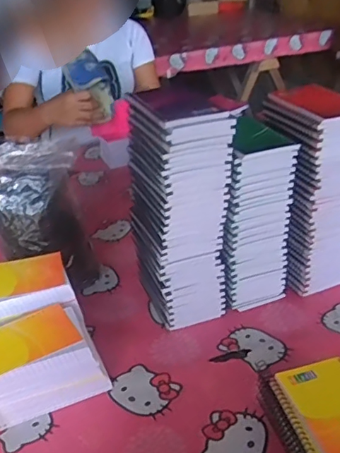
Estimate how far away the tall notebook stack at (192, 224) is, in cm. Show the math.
Endpoints: (183, 91), (183, 328)
True size ≈ 32.8 cm
Size in pixels = 328 - 91 = 237 px
Focal length ≈ 510 px
Depth = focal length · true size / size in pixels = 510 · 32.8 / 237 = 70.6 cm
